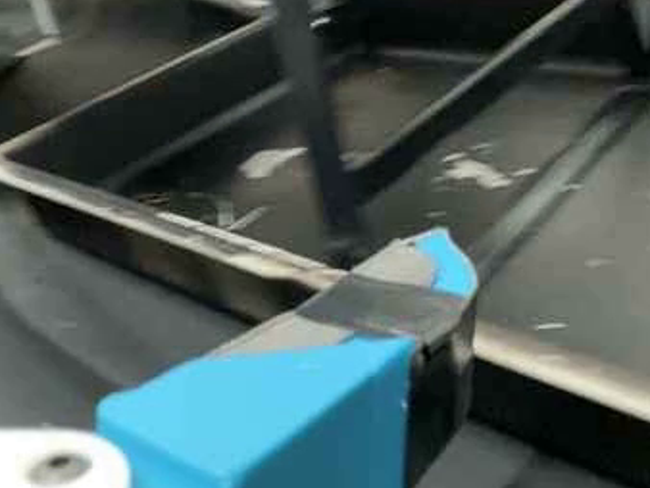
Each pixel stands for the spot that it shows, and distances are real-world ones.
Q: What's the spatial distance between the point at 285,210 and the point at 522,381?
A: 20.2 centimetres
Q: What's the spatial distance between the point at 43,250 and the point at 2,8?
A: 52.1 centimetres
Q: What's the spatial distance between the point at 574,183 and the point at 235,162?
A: 18.1 centimetres
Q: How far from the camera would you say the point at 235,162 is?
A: 46.5 centimetres
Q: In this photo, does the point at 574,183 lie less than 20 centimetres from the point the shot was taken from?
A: Nope
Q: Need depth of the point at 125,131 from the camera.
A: 47.0 centimetres
